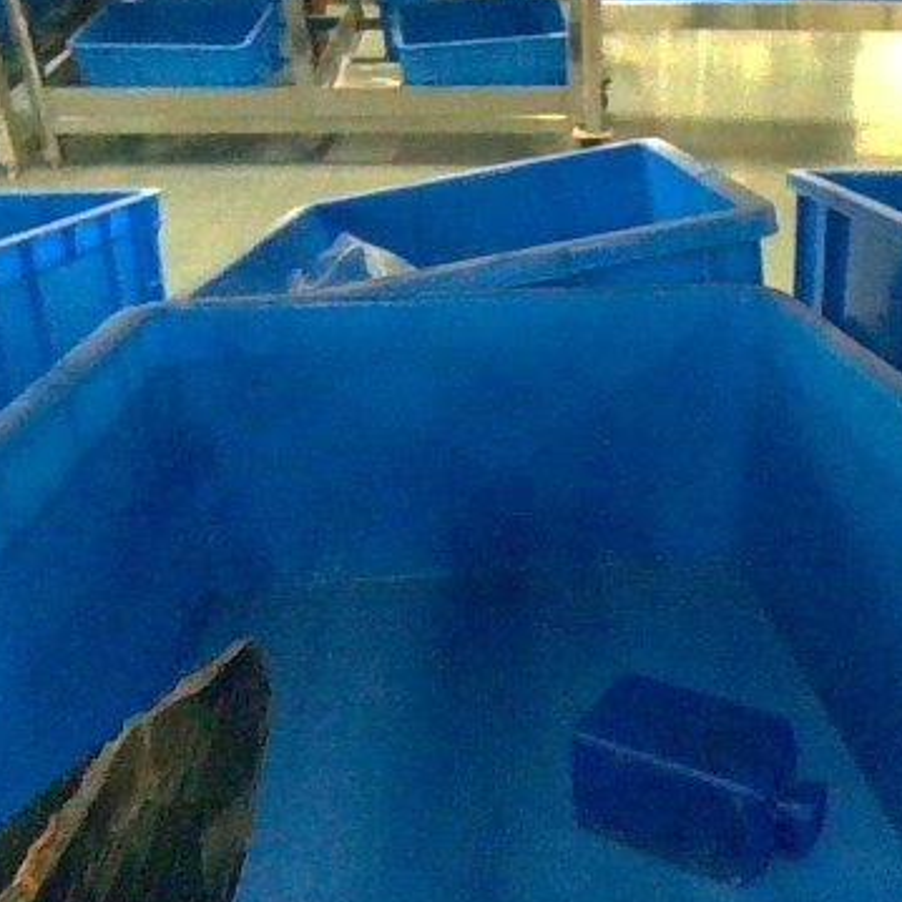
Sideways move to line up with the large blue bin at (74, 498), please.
Something like 7.8 inches to the left.
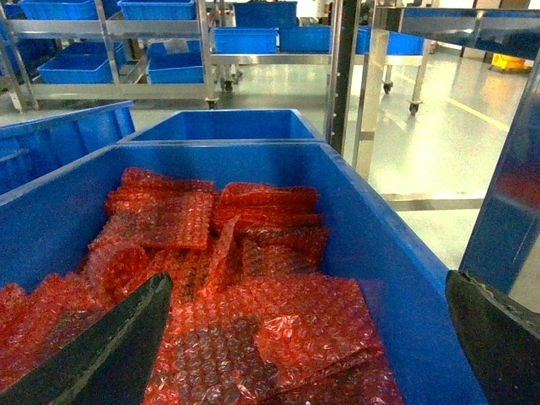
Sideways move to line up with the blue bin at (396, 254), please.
Something like 2.9 inches to the right.
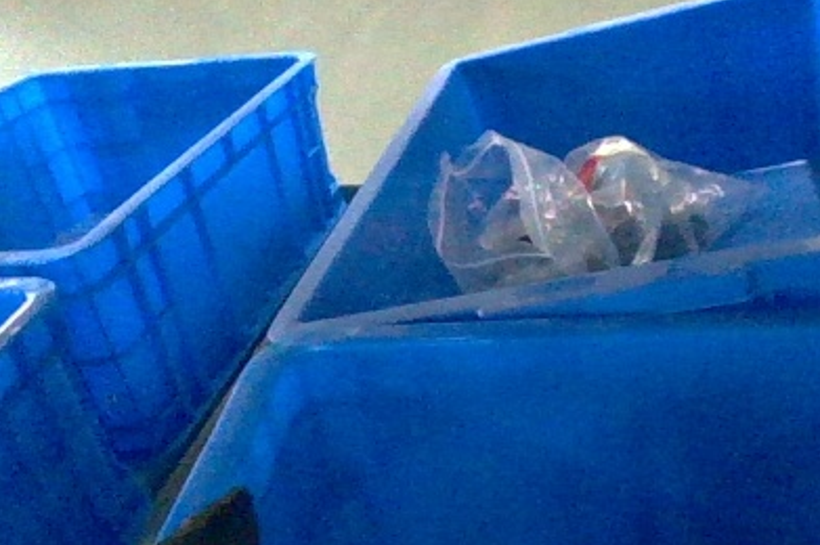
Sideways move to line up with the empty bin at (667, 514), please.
Something like 2.5 inches to the right.
